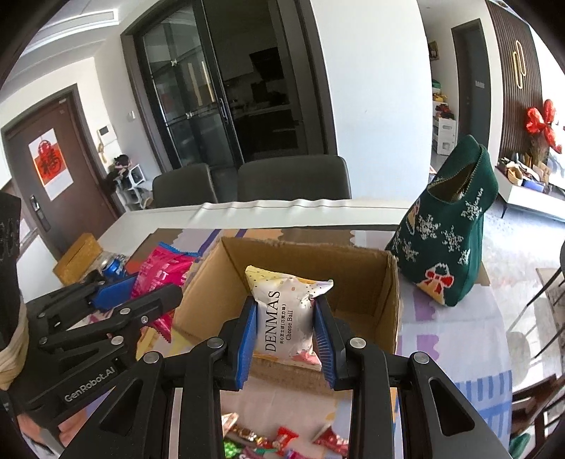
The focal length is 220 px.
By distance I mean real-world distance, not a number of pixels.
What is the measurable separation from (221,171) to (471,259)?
71.31 inches

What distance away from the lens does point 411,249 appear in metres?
0.295

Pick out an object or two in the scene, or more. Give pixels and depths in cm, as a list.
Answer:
- white packet (286, 318): 10.9 cm
- dark green knitted stocking (456, 240): 23.7 cm

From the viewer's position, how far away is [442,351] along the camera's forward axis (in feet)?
0.790

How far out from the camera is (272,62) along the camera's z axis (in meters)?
2.320

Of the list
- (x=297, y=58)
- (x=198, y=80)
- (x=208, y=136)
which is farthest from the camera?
(x=208, y=136)

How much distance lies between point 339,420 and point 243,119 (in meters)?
3.674

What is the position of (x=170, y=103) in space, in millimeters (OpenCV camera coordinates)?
(-969, -1170, 1362)

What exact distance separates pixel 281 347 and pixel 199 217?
66.8 cm

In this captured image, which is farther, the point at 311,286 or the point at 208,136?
the point at 208,136

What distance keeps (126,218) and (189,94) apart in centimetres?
110.9

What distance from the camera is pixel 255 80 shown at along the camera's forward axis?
2583mm

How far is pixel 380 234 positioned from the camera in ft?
1.548

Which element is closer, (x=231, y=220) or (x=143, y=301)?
(x=143, y=301)

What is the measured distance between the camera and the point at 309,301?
0.110m

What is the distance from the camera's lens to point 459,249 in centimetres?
23.5

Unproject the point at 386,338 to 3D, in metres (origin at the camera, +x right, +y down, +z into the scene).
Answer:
(0.101, 0.095, 0.187)

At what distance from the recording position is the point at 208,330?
27.8 cm
